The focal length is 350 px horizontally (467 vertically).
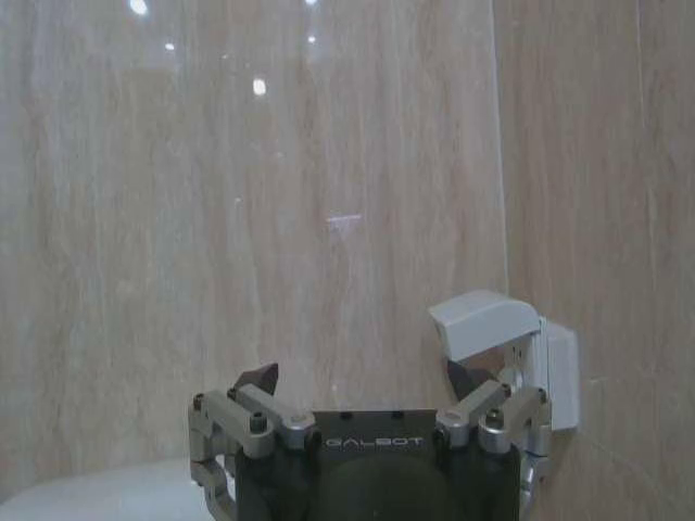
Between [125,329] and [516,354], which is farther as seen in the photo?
[125,329]

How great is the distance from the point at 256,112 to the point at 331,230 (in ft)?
0.529

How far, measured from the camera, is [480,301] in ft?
1.325

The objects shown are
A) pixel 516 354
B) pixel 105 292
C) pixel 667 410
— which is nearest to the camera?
pixel 667 410

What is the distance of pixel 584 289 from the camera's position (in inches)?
15.33

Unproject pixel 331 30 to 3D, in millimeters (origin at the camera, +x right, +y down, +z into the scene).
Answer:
(-25, -250, 498)

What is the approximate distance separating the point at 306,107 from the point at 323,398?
30.6 cm

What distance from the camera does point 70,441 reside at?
482 millimetres

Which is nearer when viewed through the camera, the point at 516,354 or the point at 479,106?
the point at 516,354

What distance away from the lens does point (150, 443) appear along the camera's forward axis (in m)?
0.484

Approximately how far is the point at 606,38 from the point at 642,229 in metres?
0.144

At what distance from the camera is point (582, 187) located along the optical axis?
38.3 centimetres

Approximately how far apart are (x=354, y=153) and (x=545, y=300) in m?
0.292

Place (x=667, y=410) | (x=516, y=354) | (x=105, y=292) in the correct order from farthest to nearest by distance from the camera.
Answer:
1. (x=105, y=292)
2. (x=516, y=354)
3. (x=667, y=410)

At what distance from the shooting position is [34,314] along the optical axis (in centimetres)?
48.6

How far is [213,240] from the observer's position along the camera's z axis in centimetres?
48.8

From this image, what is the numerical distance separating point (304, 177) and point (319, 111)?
0.241ft

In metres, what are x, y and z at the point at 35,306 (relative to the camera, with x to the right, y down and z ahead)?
(-0.437, 0.043, 0.486)

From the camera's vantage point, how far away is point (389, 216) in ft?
1.643

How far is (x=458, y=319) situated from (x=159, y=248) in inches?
15.70

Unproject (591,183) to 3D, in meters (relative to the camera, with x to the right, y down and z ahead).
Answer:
(0.258, -0.066, 0.372)

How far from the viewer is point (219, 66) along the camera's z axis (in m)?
0.483

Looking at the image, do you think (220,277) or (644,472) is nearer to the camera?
(644,472)
